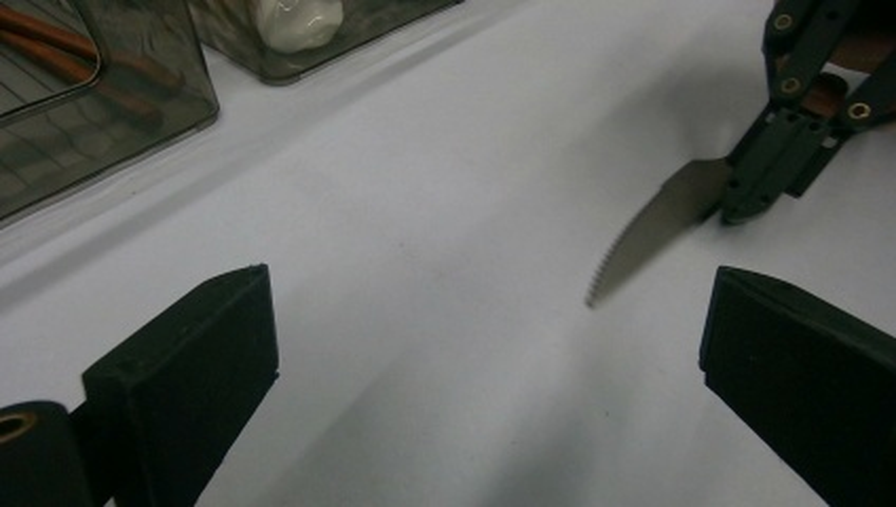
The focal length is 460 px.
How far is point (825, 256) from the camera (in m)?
0.174
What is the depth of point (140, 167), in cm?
16.7
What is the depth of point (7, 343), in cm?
12.3
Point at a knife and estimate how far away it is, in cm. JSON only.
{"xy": [649, 229], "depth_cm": 17.3}
